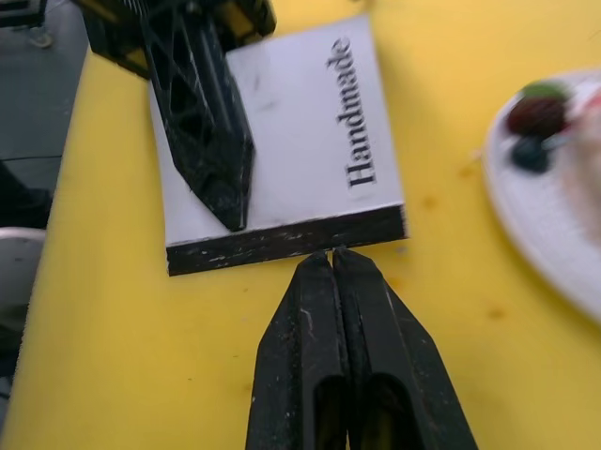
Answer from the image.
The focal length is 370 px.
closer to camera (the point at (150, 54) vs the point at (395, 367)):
The point at (395, 367).
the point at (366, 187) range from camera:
12.4 centimetres.
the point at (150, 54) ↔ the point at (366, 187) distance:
8.8 centimetres.
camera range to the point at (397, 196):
12.4 centimetres.
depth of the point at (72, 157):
15.7 centimetres.
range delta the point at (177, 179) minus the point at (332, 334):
6.9 centimetres.
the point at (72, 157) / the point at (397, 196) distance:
13.6 centimetres.
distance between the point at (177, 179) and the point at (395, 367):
10.4 centimetres.
